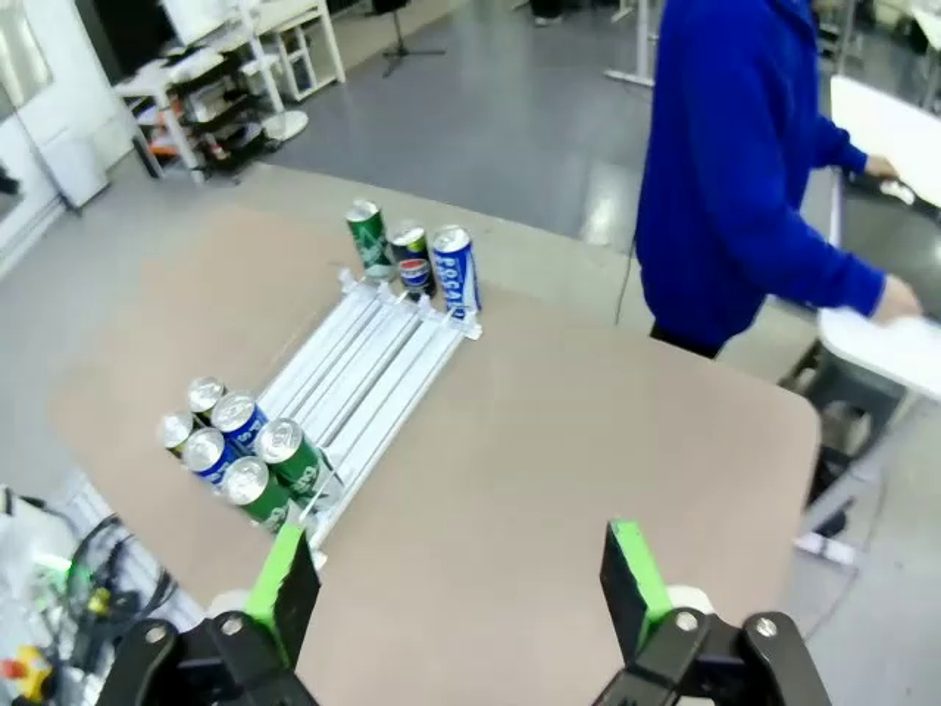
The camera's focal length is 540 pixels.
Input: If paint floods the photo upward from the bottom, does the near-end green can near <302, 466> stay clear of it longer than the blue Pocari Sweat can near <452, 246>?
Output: no
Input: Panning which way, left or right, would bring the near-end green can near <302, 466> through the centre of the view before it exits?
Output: left
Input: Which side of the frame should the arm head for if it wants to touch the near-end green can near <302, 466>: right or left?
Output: left
